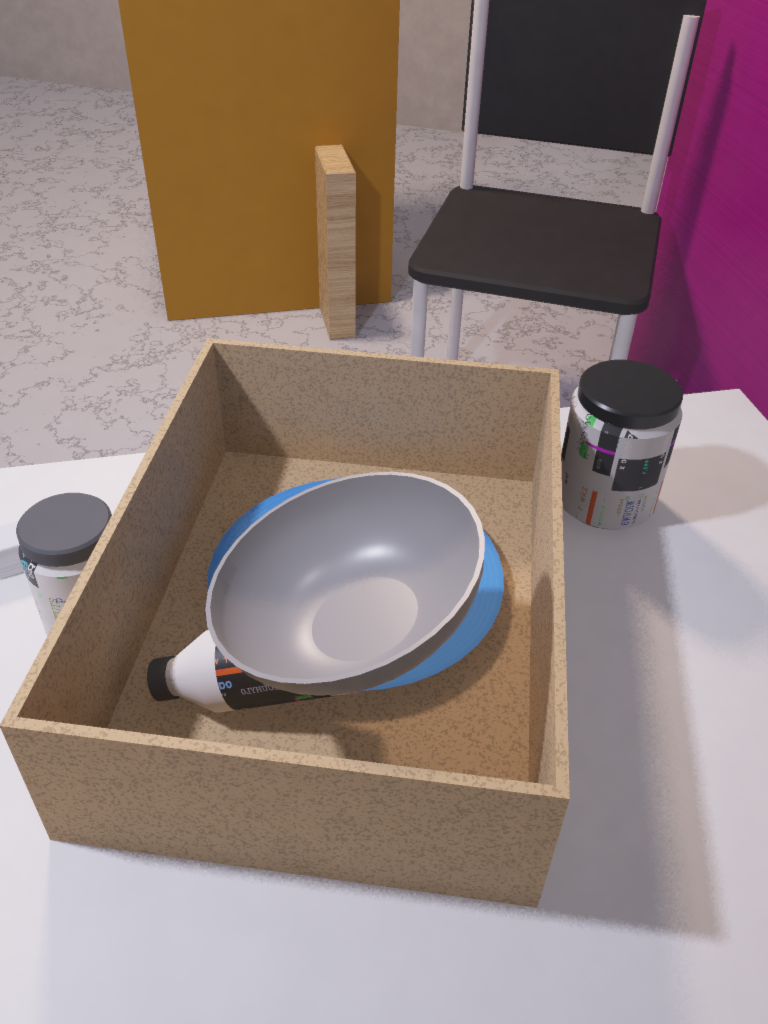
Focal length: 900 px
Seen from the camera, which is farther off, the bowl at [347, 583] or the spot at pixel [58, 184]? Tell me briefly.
Looks like the spot at pixel [58, 184].
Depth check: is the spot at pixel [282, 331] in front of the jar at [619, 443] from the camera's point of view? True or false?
false
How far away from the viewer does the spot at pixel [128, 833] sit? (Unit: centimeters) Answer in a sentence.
I'd say 53.9 centimetres.
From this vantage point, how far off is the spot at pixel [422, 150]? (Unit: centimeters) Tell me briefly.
About 333.4 centimetres.
